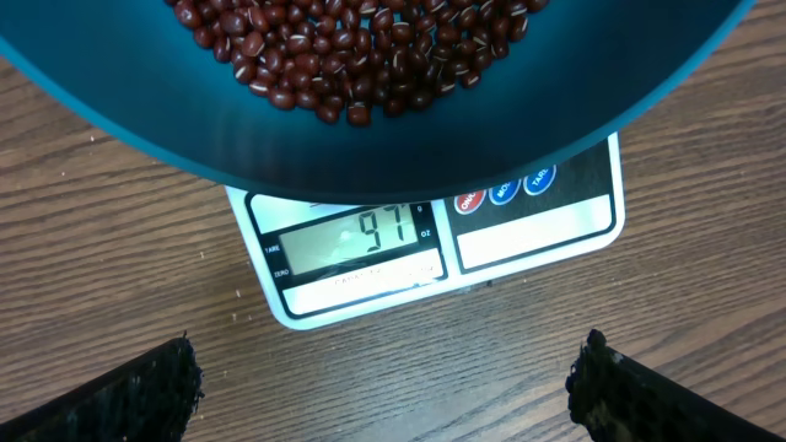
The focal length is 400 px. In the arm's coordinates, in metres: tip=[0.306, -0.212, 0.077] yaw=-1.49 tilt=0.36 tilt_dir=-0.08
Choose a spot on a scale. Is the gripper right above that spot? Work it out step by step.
Scale: at (350, 259)
Spot straight below the gripper: (382, 287)
Error right in the image ≈ -0.012 m
Error up in the image ≈ 0.012 m
Image right, in the arm's axes = (cos(yaw), sin(yaw)) = (cos(-1.49), sin(-1.49)) = (0.081, -0.997)
Image up, in the arm's axes = (-sin(yaw), cos(yaw)) = (0.997, 0.081)
Move = error right * image right + error up * image up = -0.012 * (0.081, -0.997) + 0.012 * (0.997, 0.081) = (0.011, 0.013) m
Goal = tip + move = (0.306, -0.212) + (0.011, 0.013) = (0.317, -0.199) m
Length of the move = sqrt(0.011^2 + 0.013^2) = 0.017 m
Lined up (within 0.02 m)? 0.017 < 0.02, so yes
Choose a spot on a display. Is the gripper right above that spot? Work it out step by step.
Display: at (364, 233)
Spot straight below the gripper: (382, 287)
Error right in the image ≈ -0.007 m
Error up in the image ≈ 0.023 m
Image right, in the arm's axes = (cos(yaw), sin(yaw)) = (cos(-1.49), sin(-1.49)) = (0.081, -0.997)
Image up, in the arm's axes = (-sin(yaw), cos(yaw)) = (0.997, 0.081)
Move = error right * image right + error up * image up = -0.007 * (0.081, -0.997) + 0.023 * (0.997, 0.081) = (0.022, 0.009) m
Goal = tip + move = (0.306, -0.212) + (0.022, 0.009) = (0.328, -0.203) m
Length of the move = sqrt(0.022^2 + 0.009^2) = 0.024 m
Lined up (within 0.02 m)? 0.024 >= 0.02, so no
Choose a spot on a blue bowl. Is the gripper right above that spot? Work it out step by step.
Blue bowl: at (107, 53)
Spot straight below the gripper: (382, 287)
Error right in the image ≈ -0.061 m
Error up in the image ≈ 0.071 m
Image right, in the arm's axes = (cos(yaw), sin(yaw)) = (cos(-1.49), sin(-1.49)) = (0.081, -0.997)
Image up, in the arm's axes = (-sin(yaw), cos(yaw)) = (0.997, 0.081)
Move = error right * image right + error up * image up = -0.061 * (0.081, -0.997) + 0.071 * (0.997, 0.081) = (0.066, 0.067) m
Goal = tip + move = (0.306, -0.212) + (0.066, 0.067) = (0.372, -0.145) m
Length of the move = sqrt(0.066^2 + 0.067^2) = 0.094 m
Lined up (within 0.02 m)? 0.094 >= 0.02, so no
